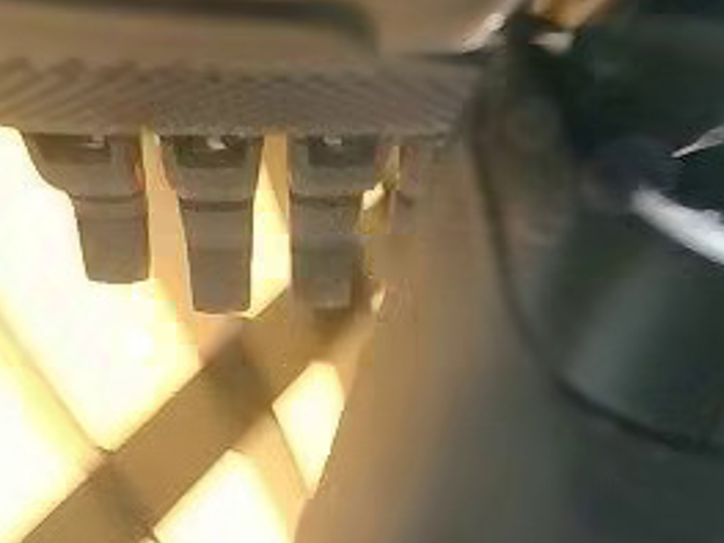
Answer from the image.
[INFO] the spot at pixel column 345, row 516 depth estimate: 61 millimeters
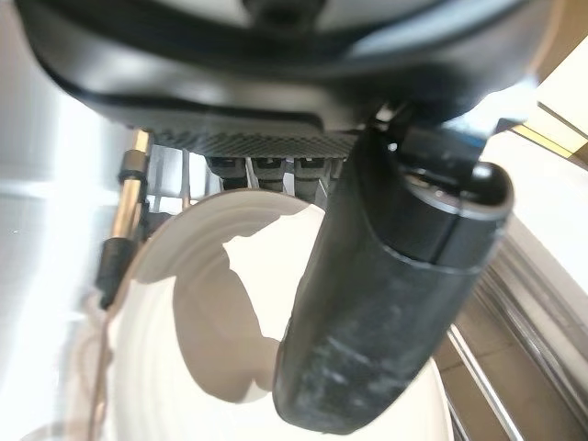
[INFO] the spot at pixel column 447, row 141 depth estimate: 52 millimeters
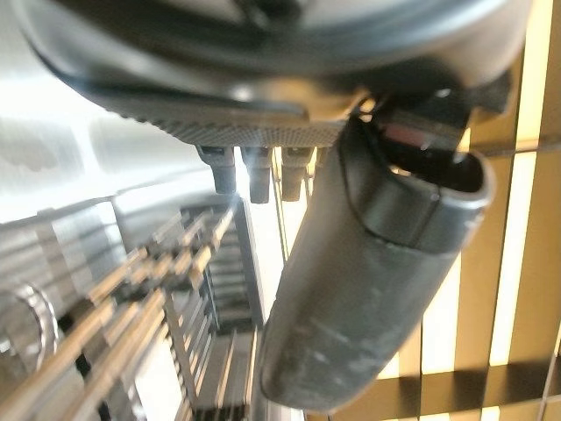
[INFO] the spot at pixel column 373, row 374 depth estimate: 65 millimeters
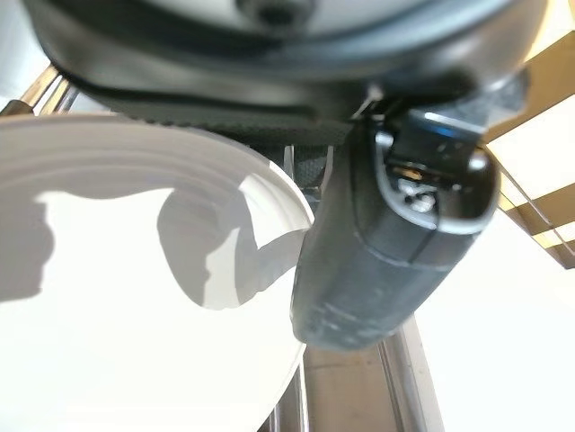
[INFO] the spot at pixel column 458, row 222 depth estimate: 48 millimeters
